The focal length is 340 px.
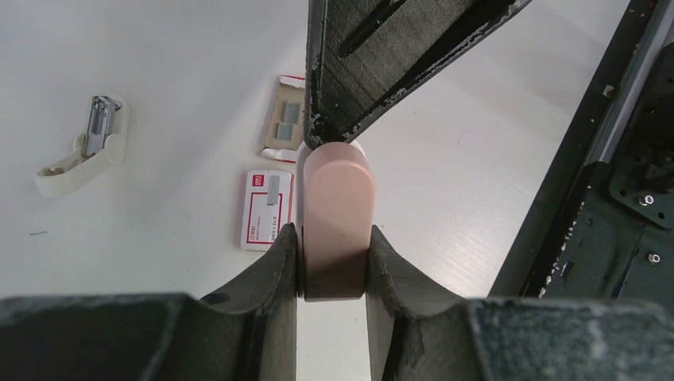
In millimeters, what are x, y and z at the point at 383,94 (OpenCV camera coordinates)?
(14, -33, 113)

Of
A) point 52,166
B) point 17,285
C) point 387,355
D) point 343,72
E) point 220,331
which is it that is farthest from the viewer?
point 17,285

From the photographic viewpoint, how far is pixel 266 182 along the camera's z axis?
11.33 inches

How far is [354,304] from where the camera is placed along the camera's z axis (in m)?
0.289

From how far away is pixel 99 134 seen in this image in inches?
11.05

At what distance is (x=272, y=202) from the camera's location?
0.931 feet

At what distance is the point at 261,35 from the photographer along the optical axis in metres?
0.332

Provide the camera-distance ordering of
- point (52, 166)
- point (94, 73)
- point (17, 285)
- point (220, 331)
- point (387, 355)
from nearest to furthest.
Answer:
point (220, 331)
point (387, 355)
point (52, 166)
point (17, 285)
point (94, 73)

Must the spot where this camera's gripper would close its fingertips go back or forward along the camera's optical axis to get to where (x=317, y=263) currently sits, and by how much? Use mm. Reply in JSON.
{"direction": "back", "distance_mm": 33}

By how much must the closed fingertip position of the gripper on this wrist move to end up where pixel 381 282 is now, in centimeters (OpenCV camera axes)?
(1.3, 0.6, -5.9)

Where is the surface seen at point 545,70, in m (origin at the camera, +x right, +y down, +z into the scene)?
(0.214, -0.128, 0.353)

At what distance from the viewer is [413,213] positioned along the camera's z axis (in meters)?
0.309

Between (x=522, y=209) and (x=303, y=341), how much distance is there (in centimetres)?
23.2

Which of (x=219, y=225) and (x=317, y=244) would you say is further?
(x=219, y=225)

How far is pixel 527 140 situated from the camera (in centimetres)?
33.5

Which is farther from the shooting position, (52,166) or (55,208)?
(55,208)

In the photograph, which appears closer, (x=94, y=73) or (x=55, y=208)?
(x=55, y=208)

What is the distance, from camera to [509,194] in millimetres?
322

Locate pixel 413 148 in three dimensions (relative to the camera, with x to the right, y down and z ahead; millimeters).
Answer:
(69, -42, 322)

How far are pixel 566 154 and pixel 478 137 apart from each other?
9.5 cm

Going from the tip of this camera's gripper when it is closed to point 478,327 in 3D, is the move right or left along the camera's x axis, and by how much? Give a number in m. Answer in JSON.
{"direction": "right", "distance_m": 0.017}

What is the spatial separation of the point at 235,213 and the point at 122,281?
0.343 feet

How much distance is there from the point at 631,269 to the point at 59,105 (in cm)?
53.7

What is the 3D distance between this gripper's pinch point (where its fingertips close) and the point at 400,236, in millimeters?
165

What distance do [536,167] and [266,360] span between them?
0.339 m

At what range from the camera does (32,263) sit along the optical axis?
0.273m

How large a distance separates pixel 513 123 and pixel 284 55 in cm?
23.3
